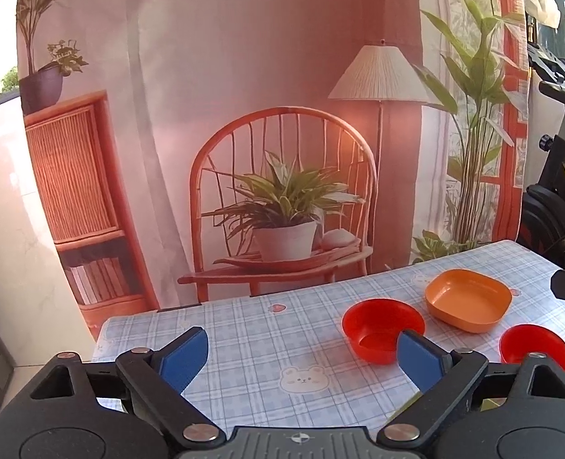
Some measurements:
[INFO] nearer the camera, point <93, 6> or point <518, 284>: point <93, 6>
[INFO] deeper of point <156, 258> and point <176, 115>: point <156, 258>
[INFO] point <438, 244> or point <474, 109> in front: point <474, 109>
